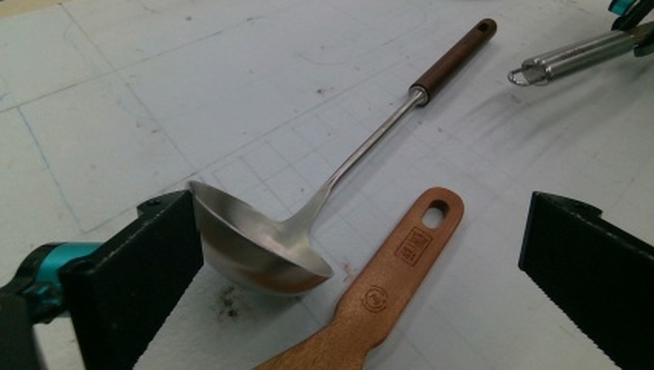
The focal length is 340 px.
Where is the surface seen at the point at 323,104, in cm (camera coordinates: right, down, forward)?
(-0.3, -5.8, 23.8)

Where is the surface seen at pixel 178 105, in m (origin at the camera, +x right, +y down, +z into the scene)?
(-0.104, -0.055, 0.232)

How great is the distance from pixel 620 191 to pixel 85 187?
316 mm

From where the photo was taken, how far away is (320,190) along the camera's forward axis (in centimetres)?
19.3

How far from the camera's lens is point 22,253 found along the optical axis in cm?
16.5

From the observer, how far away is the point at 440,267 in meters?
0.17

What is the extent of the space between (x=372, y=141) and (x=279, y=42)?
5.33 inches

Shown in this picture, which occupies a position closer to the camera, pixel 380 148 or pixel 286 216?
pixel 286 216

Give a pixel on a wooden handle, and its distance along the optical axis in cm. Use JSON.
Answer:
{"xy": [401, 262], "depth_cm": 16.0}

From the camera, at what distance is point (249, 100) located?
0.24m

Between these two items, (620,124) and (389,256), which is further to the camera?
(620,124)

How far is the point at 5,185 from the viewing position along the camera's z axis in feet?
0.62

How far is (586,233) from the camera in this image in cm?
7.4

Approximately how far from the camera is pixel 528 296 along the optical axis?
6.32 inches

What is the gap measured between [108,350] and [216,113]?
19.0 centimetres

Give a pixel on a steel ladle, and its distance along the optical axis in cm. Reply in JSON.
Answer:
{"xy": [264, 248], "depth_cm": 10.9}

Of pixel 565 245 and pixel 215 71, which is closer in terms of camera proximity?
pixel 565 245

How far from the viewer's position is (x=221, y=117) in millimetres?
226

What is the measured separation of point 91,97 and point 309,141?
0.521ft
